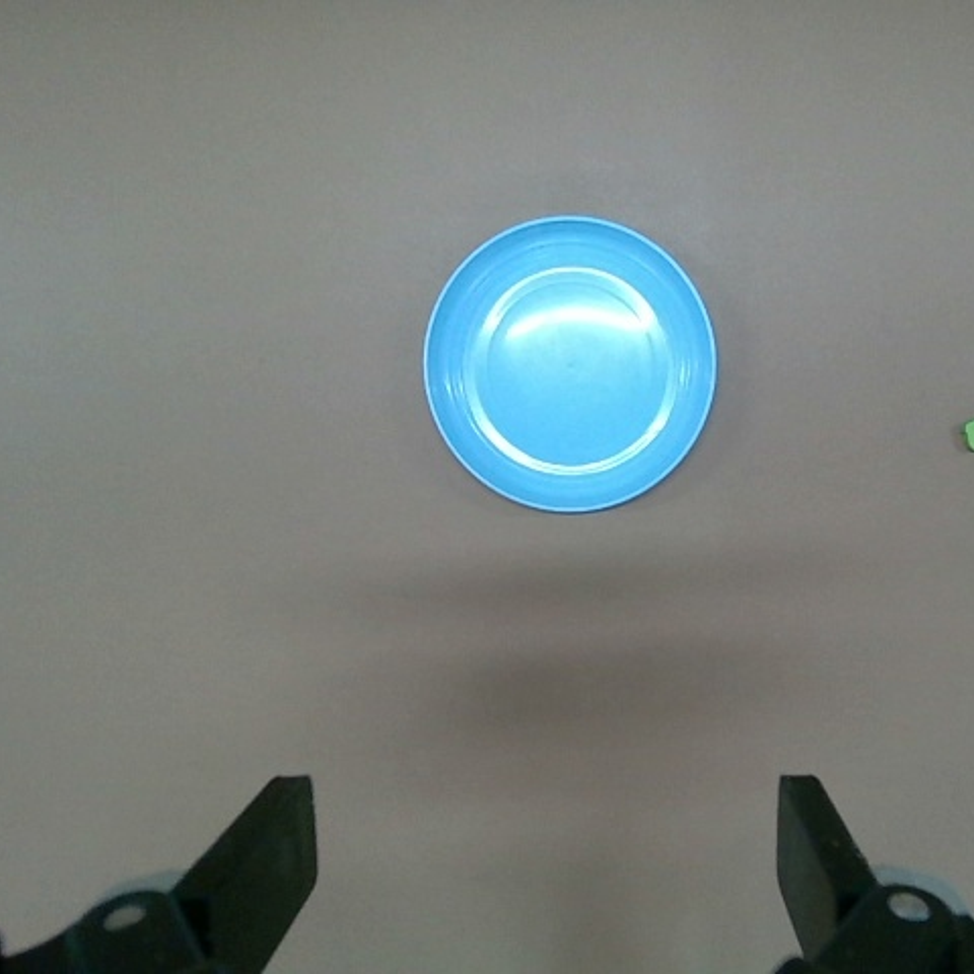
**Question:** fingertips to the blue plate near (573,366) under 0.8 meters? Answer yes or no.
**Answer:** Yes

